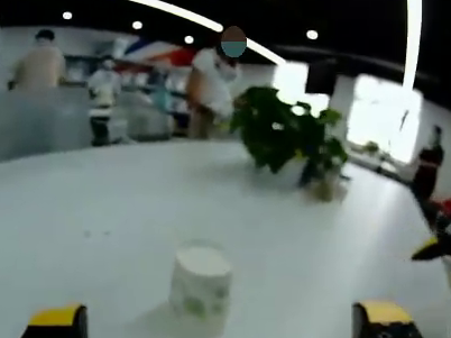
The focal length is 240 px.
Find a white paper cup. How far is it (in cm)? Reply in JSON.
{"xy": [203, 271], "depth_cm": 19.1}
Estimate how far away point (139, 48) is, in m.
4.26
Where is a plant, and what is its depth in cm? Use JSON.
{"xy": [277, 136], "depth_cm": 61.9}
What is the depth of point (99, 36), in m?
3.55
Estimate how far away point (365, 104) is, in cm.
389.5
